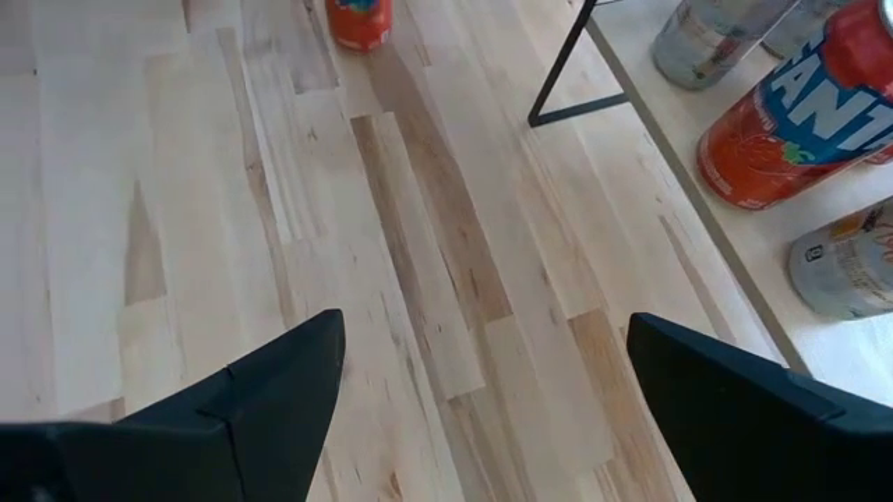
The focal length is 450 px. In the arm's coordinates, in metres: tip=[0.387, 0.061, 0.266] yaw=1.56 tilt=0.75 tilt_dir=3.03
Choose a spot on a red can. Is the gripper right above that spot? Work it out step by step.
Red can: at (807, 124)
Spot straight below the gripper: (434, 402)
Error right in the picture: about 0.167 m
Error up in the picture: about 0.117 m
Picture right, in the arm's axes = (cos(yaw), sin(yaw)) = (cos(1.56), sin(1.56)) = (0.011, 1.000)
Picture up, in the arm's axes = (-sin(yaw), cos(yaw)) = (-1.000, 0.011)
Move = error right * picture right + error up * picture up = 0.167 * (0.011, 1.000) + 0.117 * (-1.000, 0.011) = (-0.115, 0.168) m
Goal = tip + move = (0.387, 0.061) + (-0.115, 0.168) = (0.272, 0.229) m
Distance to move = sqrt((-0.115)^2 + 0.168^2) = 0.204 m
Lined up (within 0.02 m)? 0.204 >= 0.02, so no
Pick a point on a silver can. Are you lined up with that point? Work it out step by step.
Silver can: at (842, 255)
Spot straight below the gripper: (434, 402)
Error right in the picture: about 0.210 m
Error up in the picture: about 0.066 m
Picture right, in the arm's axes = (cos(yaw), sin(yaw)) = (cos(1.56), sin(1.56)) = (0.011, 1.000)
Picture up, in the arm's axes = (-sin(yaw), cos(yaw)) = (-1.000, 0.011)
Move = error right * picture right + error up * picture up = 0.210 * (0.011, 1.000) + 0.066 * (-1.000, 0.011) = (-0.064, 0.211) m
Goal = tip + move = (0.387, 0.061) + (-0.064, 0.211) = (0.323, 0.272) m
Distance to move = sqrt((-0.064)^2 + 0.211^2) = 0.220 m
Lined up (within 0.02 m)? 0.220 >= 0.02, so no
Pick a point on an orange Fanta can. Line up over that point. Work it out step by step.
Orange Fanta can: at (370, 32)
Spot straight below the gripper: (434, 402)
Error right in the picture: about -0.076 m
Error up in the picture: about 0.357 m
Picture right, in the arm's axes = (cos(yaw), sin(yaw)) = (cos(1.56), sin(1.56)) = (0.011, 1.000)
Picture up, in the arm's axes = (-sin(yaw), cos(yaw)) = (-1.000, 0.011)
Move = error right * picture right + error up * picture up = -0.076 * (0.011, 1.000) + 0.357 * (-1.000, 0.011) = (-0.358, -0.072) m
Goal = tip + move = (0.387, 0.061) + (-0.358, -0.072) = (0.029, -0.011) m
Distance to move = sqrt((-0.358)^2 + (-0.072)^2) = 0.365 m
Lined up before moving (within 0.02 m)? 0.365 >= 0.02, so no
